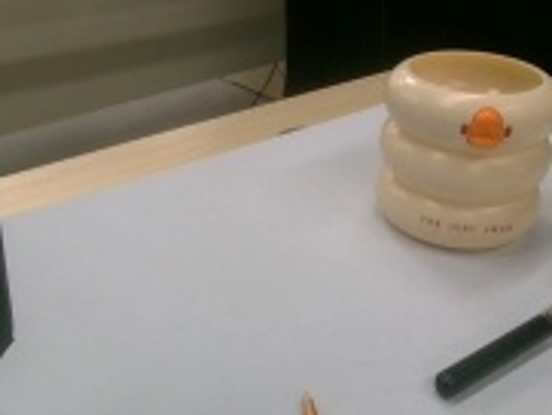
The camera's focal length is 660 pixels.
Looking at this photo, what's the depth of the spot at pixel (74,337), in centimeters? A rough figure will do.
33 cm
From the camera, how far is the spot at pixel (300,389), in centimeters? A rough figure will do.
31 cm
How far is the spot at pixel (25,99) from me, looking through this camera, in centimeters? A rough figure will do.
153 cm
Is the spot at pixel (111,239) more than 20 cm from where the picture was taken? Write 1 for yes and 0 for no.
1
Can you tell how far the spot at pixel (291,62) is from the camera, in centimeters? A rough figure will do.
153 cm
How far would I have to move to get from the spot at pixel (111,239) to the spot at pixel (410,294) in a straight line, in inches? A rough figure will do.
7 in
